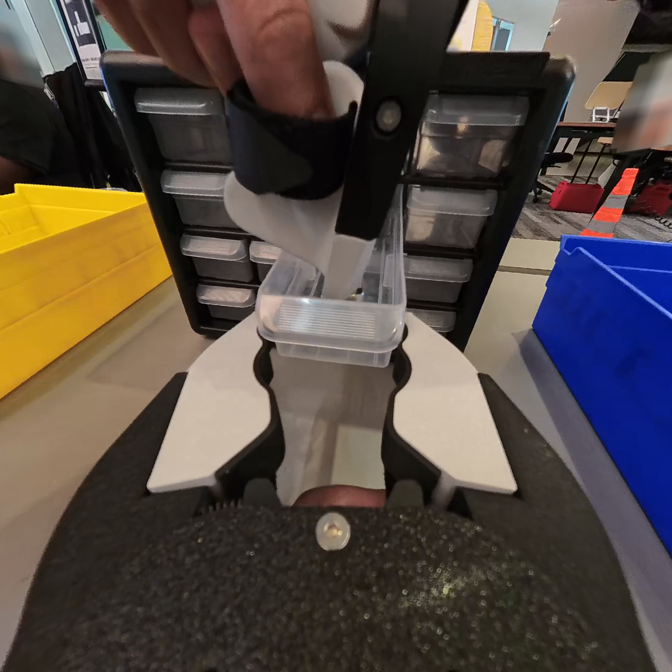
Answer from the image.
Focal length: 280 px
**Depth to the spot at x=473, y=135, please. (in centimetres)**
16.6 centimetres.

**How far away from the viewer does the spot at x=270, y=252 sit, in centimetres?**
22.7 centimetres.

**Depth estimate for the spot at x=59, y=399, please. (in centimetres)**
23.0 centimetres.

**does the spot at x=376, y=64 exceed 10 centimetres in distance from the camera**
No.

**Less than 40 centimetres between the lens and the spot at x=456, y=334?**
Yes.

